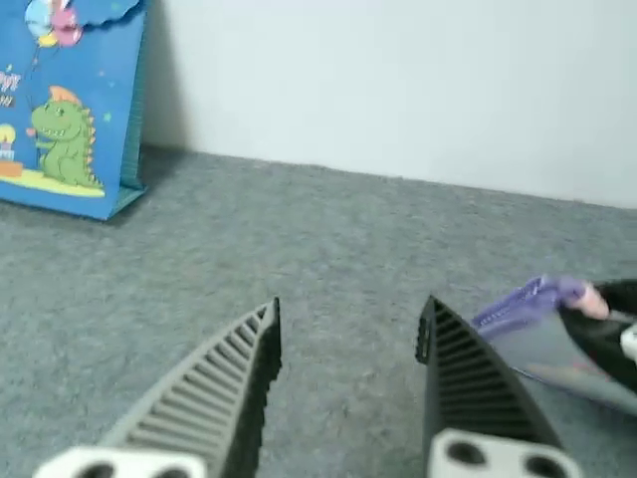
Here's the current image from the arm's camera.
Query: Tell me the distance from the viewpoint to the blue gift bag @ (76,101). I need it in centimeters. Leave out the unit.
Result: 46.6
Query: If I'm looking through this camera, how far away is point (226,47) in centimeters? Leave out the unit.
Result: 50.2
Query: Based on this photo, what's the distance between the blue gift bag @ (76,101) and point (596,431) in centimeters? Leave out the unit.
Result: 56.0
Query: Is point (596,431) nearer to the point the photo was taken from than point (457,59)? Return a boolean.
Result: true
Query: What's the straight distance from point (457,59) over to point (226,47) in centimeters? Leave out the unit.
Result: 25.0
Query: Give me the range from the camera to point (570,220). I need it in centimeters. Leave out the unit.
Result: 52.4
